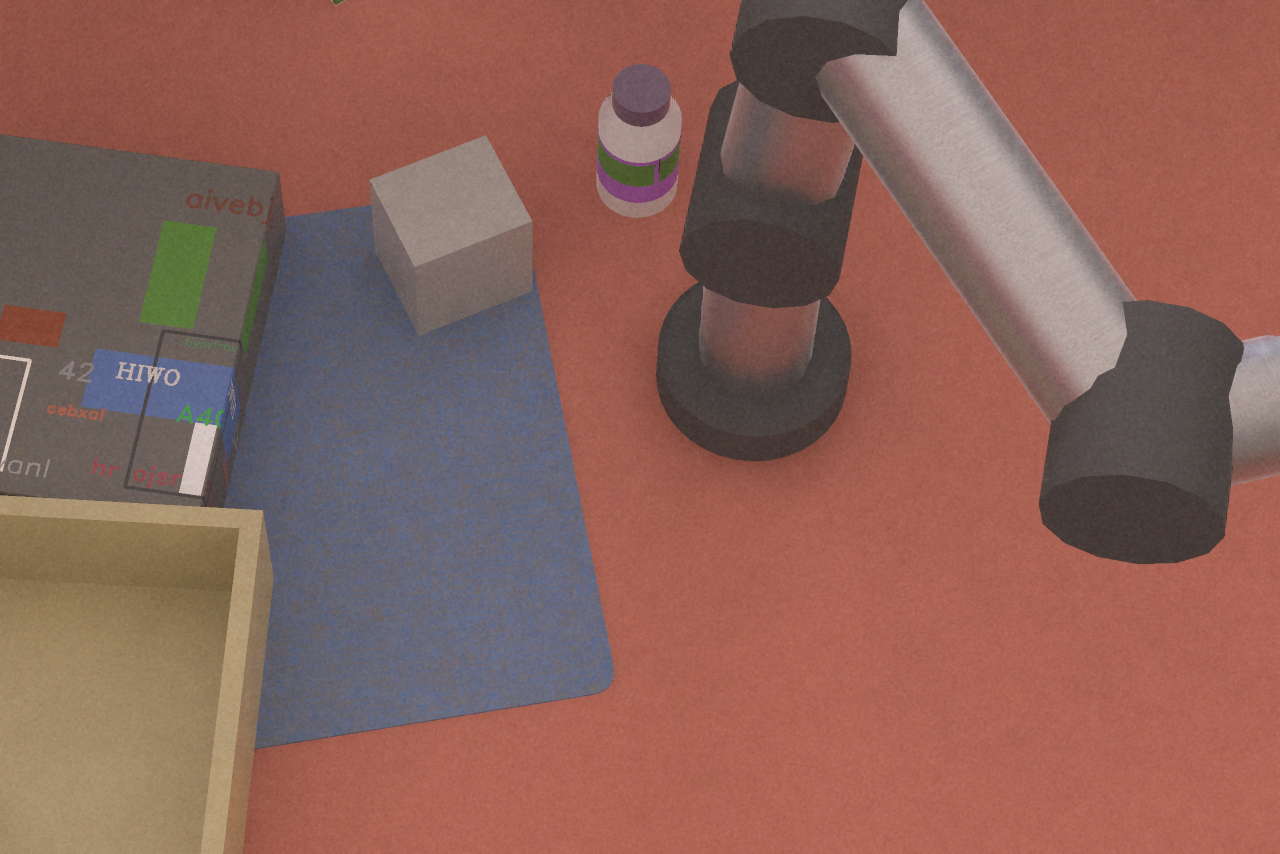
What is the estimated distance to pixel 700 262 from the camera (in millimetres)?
1540

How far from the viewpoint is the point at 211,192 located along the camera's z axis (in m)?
1.685

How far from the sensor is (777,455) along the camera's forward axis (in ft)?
5.519

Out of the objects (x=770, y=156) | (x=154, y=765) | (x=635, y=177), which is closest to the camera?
(x=770, y=156)

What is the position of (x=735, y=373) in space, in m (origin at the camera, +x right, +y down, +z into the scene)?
(0.048, -0.027, 1.650)

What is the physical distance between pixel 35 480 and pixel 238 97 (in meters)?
0.284

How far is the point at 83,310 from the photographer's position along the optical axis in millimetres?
1650

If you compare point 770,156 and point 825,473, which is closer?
point 770,156

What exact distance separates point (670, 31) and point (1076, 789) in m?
0.487

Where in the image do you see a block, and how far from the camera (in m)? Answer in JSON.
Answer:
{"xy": [452, 235], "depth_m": 1.665}

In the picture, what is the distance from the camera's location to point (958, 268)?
136.3cm

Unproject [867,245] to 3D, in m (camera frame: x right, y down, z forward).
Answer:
(0.121, -0.097, 1.752)

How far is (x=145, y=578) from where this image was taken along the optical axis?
163.2 centimetres

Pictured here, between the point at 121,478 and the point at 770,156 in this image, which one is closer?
the point at 770,156

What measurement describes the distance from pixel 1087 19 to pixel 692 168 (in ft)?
0.796

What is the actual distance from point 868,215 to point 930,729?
0.298 metres

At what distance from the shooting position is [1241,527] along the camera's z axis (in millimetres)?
1679

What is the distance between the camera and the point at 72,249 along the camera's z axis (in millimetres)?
1667
